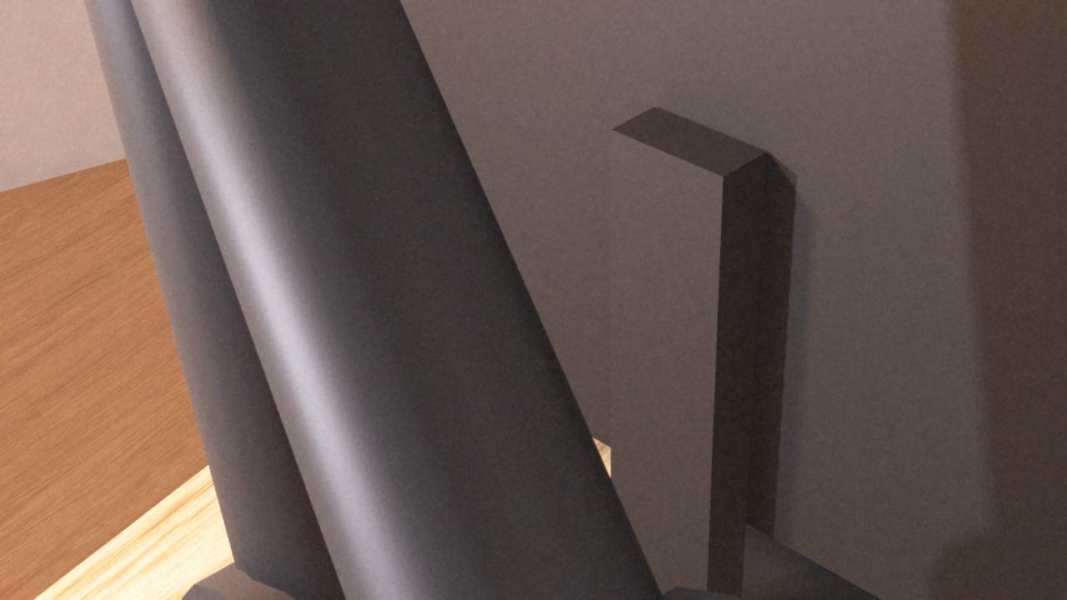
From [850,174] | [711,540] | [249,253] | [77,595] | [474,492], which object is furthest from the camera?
[77,595]

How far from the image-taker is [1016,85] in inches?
23.44

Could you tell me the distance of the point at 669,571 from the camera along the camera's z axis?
794mm

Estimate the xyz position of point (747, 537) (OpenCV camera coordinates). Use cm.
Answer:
(10.6, 11.8, 91.3)

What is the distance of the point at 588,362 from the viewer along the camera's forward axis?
32.18 inches

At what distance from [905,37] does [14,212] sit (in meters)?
2.46

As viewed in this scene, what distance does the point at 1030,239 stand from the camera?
617mm

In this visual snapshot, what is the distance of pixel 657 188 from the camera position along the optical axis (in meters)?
0.70

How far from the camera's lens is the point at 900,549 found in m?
0.72

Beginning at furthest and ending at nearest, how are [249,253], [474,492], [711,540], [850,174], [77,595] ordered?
[77,595], [711,540], [850,174], [249,253], [474,492]

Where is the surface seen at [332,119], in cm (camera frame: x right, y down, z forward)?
(-3.7, -3.3, 34.1)

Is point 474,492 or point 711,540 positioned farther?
point 711,540

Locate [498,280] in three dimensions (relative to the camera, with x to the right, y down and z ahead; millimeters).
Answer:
(-6, -4, 335)

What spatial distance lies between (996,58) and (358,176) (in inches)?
12.71

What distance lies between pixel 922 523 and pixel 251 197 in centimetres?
43.3

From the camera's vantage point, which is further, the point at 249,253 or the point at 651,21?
the point at 651,21

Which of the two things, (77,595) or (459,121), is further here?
(77,595)

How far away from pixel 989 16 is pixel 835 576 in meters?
0.37

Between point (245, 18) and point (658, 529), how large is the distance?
1.550 ft

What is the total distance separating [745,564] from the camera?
896 mm

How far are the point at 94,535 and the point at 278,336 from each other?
6.518ft

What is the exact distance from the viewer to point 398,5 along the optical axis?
374 mm

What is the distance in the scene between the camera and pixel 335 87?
1.131ft
